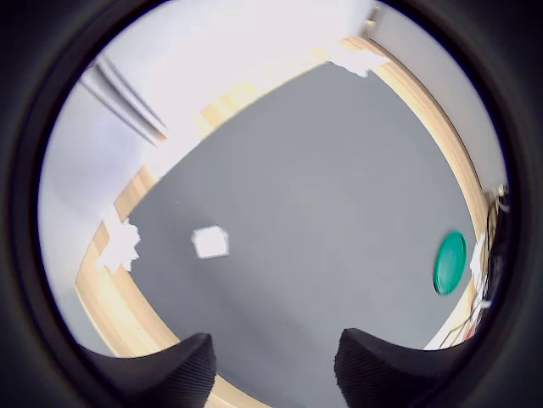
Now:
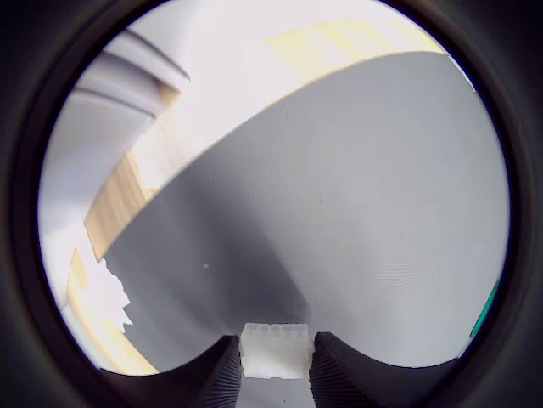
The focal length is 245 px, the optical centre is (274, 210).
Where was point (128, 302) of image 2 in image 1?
[139, 240]
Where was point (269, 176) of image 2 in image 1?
[201, 165]
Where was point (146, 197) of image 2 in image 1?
[155, 181]
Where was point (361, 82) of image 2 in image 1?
[237, 121]
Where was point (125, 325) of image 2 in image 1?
[132, 261]
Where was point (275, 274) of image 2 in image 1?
[205, 202]
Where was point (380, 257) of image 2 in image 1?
[250, 190]
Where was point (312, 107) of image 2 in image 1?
[216, 137]
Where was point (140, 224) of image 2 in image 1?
[151, 193]
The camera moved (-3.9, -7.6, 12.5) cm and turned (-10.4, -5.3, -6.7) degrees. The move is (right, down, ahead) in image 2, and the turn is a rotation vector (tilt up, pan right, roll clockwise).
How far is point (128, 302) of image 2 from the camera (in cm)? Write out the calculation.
Same point in image 1: (139, 240)
Lens distortion: too large to triangulate
Estimated depth ≈ 9.7 cm
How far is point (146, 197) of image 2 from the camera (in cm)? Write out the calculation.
Same point in image 1: (155, 181)
Lens distortion: too large to triangulate
Estimated depth ≈ 8.9 cm
